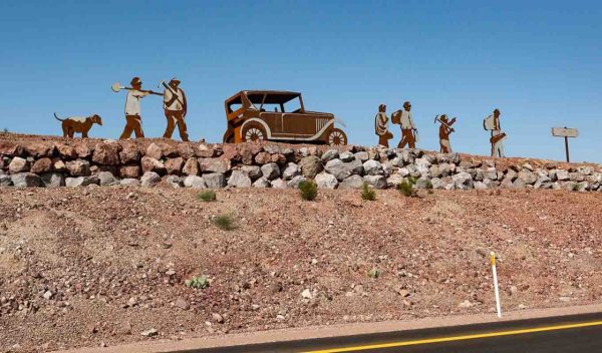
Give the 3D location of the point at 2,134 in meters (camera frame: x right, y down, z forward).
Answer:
(-9.92, -1.38, 18.58)

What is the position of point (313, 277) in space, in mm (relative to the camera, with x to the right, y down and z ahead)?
(333, 2675, 14828)

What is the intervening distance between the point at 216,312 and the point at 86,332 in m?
2.79

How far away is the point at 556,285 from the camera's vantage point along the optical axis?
1681cm

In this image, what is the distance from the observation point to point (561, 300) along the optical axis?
15.7m

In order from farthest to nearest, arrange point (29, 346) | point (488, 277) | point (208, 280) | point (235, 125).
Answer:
point (235, 125) > point (488, 277) > point (208, 280) > point (29, 346)

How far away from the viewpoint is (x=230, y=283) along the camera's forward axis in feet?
45.7

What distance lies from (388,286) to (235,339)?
5.75m

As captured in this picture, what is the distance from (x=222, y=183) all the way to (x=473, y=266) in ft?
28.7

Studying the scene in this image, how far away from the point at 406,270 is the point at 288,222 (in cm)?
392

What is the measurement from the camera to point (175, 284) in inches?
534

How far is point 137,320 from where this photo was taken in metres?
12.1

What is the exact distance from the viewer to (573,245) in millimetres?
19812

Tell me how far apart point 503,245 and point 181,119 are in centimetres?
1235

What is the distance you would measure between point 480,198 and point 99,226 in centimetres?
1453

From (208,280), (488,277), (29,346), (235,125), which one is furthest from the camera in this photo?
(235,125)

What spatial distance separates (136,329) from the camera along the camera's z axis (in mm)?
11844

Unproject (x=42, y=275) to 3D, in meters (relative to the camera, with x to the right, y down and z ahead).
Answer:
(-5.98, 2.29, 12.94)

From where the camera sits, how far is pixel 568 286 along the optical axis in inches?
665

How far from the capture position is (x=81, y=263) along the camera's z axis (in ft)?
44.6

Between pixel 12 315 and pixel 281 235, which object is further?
pixel 281 235

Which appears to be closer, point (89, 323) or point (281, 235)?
point (89, 323)

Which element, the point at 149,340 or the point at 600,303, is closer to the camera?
the point at 149,340
